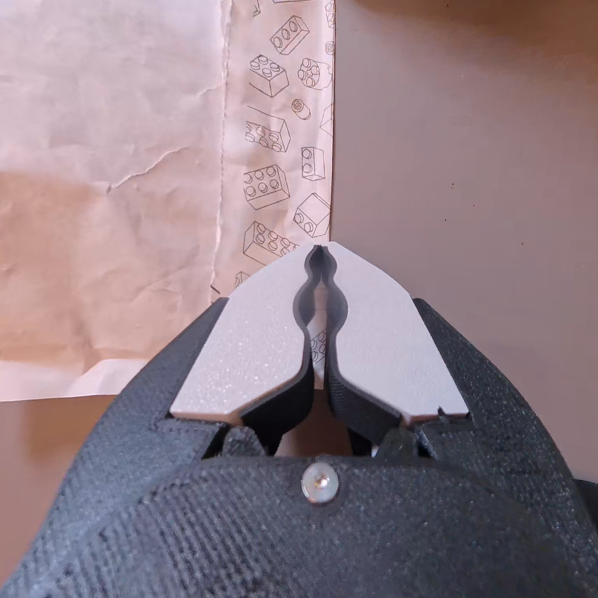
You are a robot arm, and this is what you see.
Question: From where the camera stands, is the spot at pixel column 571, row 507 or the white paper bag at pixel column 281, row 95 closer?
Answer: spot at pixel column 571, row 507

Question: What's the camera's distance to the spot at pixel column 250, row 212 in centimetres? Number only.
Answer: 13.6

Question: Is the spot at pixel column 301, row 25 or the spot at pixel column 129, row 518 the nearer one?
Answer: spot at pixel column 129, row 518

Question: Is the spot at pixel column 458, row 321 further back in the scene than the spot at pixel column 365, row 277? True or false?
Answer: True.

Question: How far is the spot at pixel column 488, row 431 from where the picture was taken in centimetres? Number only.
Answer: 6.1

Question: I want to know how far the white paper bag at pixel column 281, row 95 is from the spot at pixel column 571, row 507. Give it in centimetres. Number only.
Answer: 16.4

